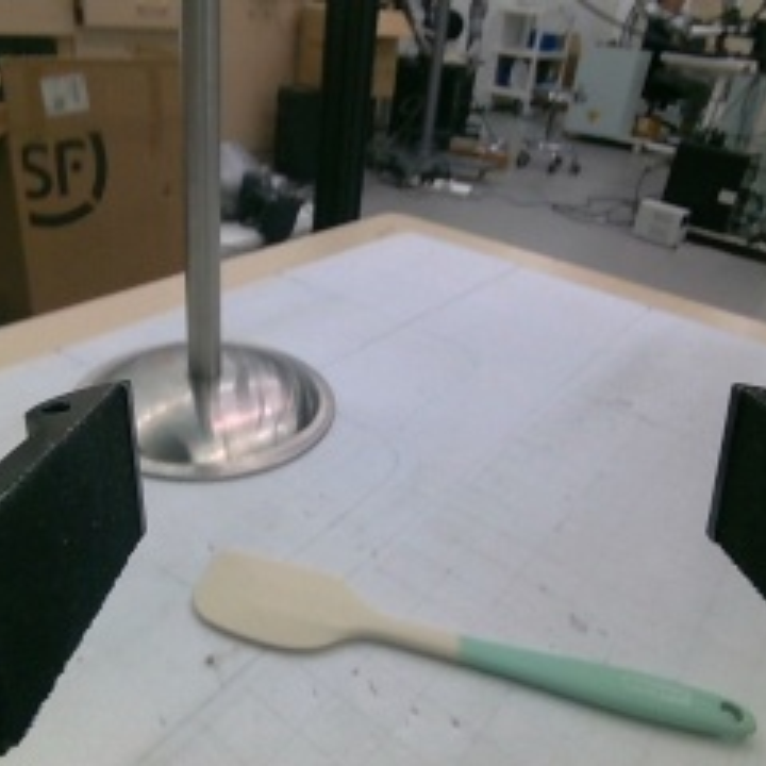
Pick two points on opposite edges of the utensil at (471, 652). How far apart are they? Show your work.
Real size ≈ 21.2 cm
Edges: (200, 585), (754, 723)
Size in pixels = √((754 − 200)² + (723 − 585)²) = 571 px
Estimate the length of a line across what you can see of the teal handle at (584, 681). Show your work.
Real size ≈ 10.6 cm
Edges: (461, 650), (755, 724)
Size in pixels = √((755 − 461)² + (724 − 650)²) = 303 px
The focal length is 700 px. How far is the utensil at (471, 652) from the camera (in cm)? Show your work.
Depth = focal length × real size / size in pixels = 700 × 21.2 / 571 = 26.0 cm
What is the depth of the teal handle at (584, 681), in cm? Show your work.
Depth = focal length × real size / size in pixels = 700 × 10.6 / 303 = 24.5 cm
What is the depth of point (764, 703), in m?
0.26
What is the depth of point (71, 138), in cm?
156.6
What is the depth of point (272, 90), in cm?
329.3
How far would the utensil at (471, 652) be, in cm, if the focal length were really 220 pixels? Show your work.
Depth = focal length × real size / size in pixels = 220 × 21.2 / 571 = 8.2 cm
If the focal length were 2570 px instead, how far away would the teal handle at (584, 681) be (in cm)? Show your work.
Depth = focal length × real size / size in pixels = 2570 × 10.6 / 303 = 89.9 cm
